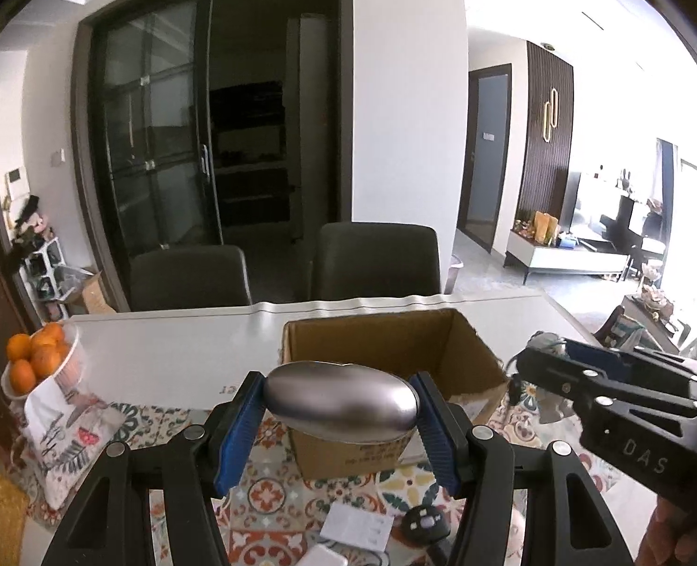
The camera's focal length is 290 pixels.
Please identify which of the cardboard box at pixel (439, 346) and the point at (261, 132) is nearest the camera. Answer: The cardboard box at pixel (439, 346)
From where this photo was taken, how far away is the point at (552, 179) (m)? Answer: 2.243 m
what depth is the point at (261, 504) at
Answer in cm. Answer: 26.7 cm
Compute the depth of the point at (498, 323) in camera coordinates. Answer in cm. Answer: 61.0 cm
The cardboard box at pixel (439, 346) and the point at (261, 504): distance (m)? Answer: 0.329 m
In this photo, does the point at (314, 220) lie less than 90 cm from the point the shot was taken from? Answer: Nope
